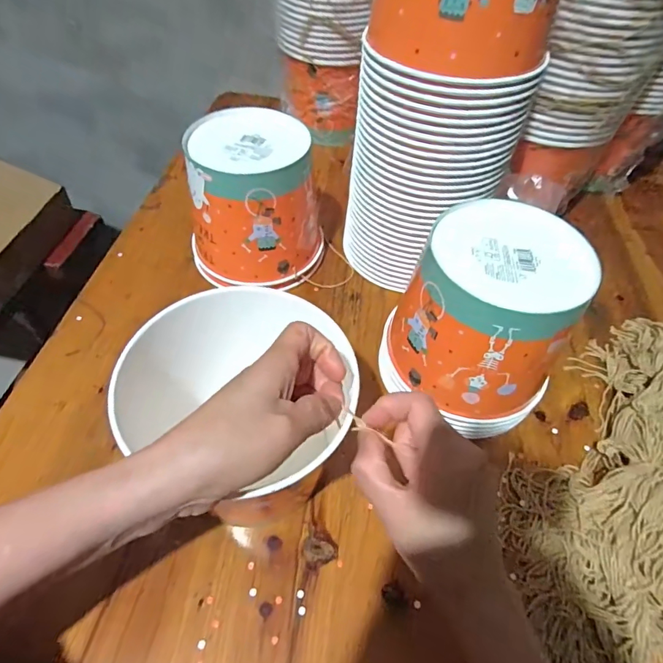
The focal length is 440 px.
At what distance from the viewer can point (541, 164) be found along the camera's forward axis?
0.54m

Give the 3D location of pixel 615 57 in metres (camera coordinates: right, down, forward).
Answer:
(0.284, -0.274, 0.439)

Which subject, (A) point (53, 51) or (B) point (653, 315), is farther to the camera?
(A) point (53, 51)

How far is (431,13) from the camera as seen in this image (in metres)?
0.33

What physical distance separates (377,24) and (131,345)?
0.33m

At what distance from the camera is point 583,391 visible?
466mm

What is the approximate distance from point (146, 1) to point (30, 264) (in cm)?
49.4

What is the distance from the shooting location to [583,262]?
34.2 centimetres

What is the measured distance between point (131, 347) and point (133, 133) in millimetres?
758

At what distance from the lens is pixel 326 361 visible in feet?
0.91

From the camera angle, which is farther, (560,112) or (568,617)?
(560,112)

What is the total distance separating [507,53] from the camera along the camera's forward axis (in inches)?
13.34

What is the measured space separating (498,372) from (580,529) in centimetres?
14.5

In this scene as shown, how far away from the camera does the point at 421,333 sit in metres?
0.37

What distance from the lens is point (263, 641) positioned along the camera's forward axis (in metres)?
0.32

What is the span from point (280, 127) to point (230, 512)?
15.64 inches

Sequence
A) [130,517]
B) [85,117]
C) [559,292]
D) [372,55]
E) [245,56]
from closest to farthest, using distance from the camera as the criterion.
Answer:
[130,517] < [559,292] < [372,55] < [245,56] < [85,117]

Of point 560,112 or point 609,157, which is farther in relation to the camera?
point 609,157

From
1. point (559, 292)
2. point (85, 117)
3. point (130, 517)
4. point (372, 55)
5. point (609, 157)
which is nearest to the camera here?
point (130, 517)

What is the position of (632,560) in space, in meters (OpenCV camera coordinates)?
(0.229, 0.174, 0.333)

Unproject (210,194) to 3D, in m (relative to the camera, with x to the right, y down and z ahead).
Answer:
(-0.121, -0.137, 0.439)

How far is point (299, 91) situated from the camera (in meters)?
0.68

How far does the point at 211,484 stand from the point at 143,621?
200 millimetres
